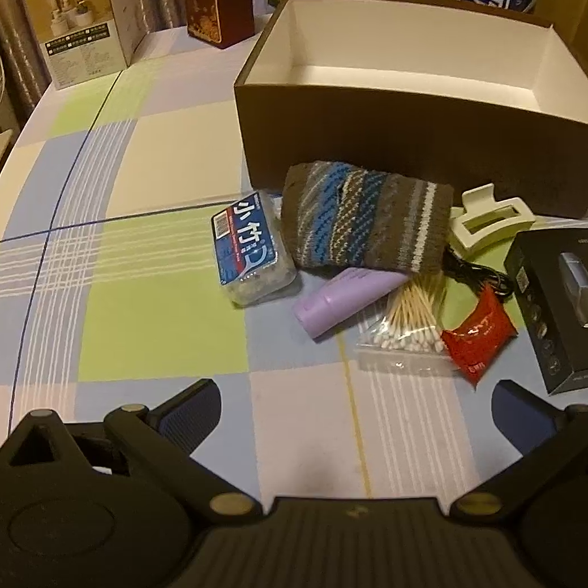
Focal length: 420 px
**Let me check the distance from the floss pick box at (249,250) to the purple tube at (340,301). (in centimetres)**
7.8cm

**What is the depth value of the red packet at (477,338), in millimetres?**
281mm

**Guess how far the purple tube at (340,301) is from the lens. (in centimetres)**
30.0cm

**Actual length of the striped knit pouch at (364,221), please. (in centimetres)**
13.7cm

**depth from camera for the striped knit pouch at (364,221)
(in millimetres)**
314mm

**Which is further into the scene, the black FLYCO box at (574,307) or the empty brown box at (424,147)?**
The empty brown box

